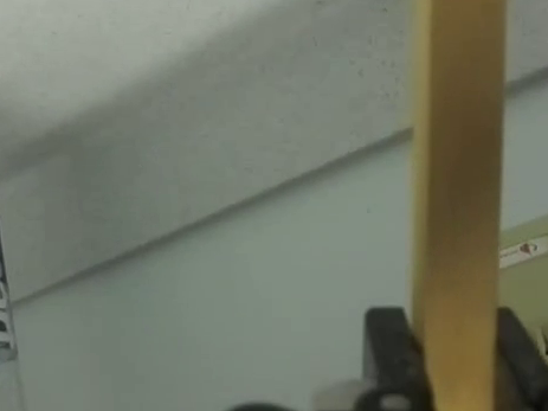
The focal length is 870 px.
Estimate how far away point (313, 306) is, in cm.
58.6
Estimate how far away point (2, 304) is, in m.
0.545
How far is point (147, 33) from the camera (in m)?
0.577
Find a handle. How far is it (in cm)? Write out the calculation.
Pixel: (462, 120)
Edges: (411, 161), (502, 164)
Apparent size = sqrt((502 - 411)^2 + (164 - 161)^2) = 91 px
Real size ≈ 1.5 cm
Depth = focal length * real size / apparent size = 870 * 1.5 / 91 = 14.3 cm
